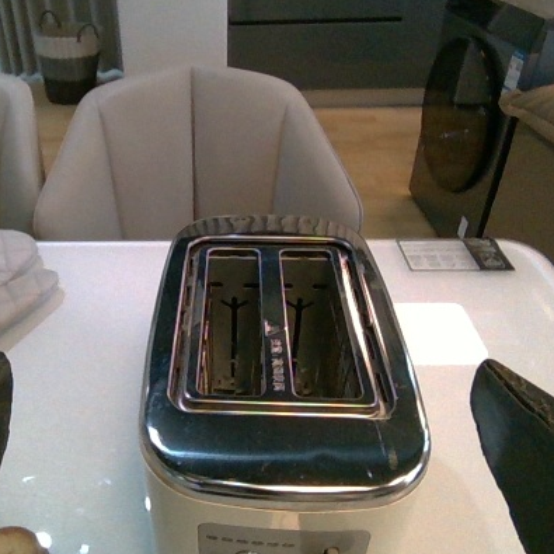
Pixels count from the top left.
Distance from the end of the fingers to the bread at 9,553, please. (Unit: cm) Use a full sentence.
The separation between the fingertips and the bread at 9,553 measures 34.7 centimetres.
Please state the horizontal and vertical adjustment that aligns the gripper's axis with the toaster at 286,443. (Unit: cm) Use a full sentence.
The sideways and vertical offset from the gripper's axis to the toaster at 286,443 is 3.6 centimetres to the right and 14.9 centimetres down.
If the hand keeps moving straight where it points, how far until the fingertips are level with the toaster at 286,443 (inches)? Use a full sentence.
The approach-axis offset between the TCP and the toaster at 286,443 is 4.5 inches.
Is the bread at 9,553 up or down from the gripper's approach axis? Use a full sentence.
In the gripper's own frame, pointing straight at the bread at 9,553 requires the gripper to move down.
